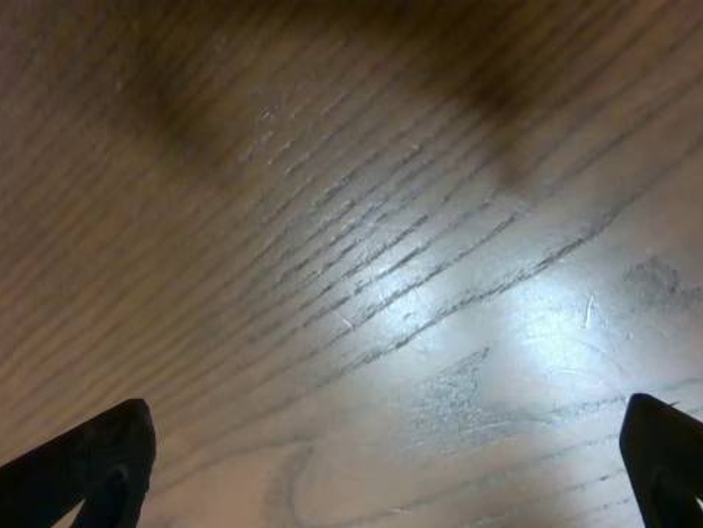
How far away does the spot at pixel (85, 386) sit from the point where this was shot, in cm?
17.7 cm.
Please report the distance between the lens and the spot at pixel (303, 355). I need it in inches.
6.2 in.
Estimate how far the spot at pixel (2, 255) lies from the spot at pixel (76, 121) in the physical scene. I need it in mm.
56 mm.
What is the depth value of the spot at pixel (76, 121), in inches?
5.2 in.
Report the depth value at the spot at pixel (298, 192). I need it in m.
0.132 m.
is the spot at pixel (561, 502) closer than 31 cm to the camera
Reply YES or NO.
YES.
